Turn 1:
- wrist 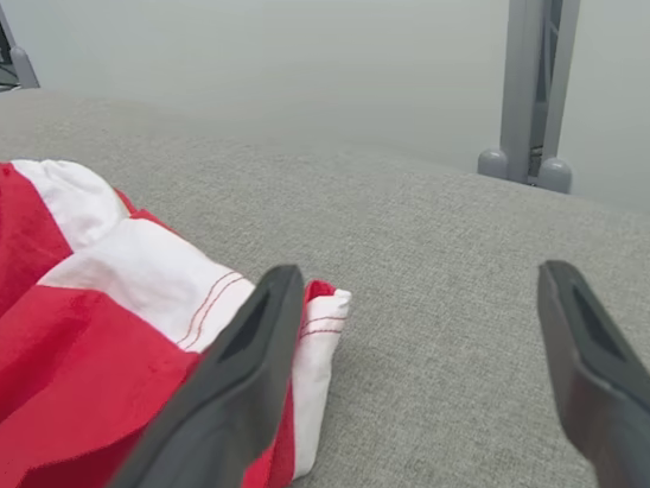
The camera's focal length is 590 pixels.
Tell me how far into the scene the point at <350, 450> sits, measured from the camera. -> The point at <350, 450> is at a depth of 22.8 cm.
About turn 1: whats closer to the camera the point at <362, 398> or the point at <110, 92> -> When the point at <362, 398> and the point at <110, 92> are compared by distance to the camera, the closer is the point at <362, 398>.
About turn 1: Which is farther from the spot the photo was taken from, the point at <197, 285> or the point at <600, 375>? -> Comparing the point at <197, 285> with the point at <600, 375>, the object at greater depth is the point at <197, 285>.
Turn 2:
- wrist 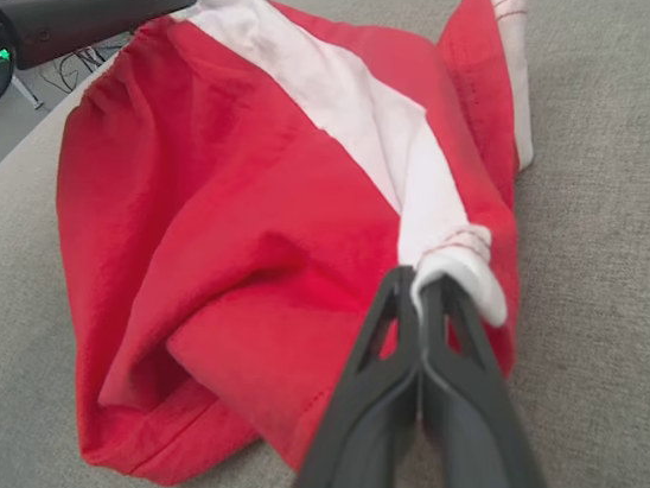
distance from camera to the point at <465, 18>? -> The camera depth at the point at <465, 18> is 19.4 cm.
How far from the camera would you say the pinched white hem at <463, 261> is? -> The distance from the camera to the pinched white hem at <463, 261> is 9.6 cm.
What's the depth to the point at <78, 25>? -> The camera sees the point at <78, 25> at a depth of 25.0 cm.
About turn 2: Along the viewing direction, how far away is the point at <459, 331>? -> The point at <459, 331> sits 8.7 cm from the camera.
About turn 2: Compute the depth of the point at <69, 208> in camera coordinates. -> The distance from the camera to the point at <69, 208> is 25.4 cm.
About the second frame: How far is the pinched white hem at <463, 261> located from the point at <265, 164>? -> A string stretched from the pinched white hem at <463, 261> to the point at <265, 164> would measure 13.5 cm.
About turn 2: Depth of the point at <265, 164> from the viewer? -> Looking through the camera, the point at <265, 164> is about 21.9 cm away.
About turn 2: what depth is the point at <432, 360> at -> The z-distance from the camera to the point at <432, 360> is 7.8 cm.
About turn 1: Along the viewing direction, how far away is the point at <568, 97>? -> The depth of the point at <568, 97> is 60.3 cm.
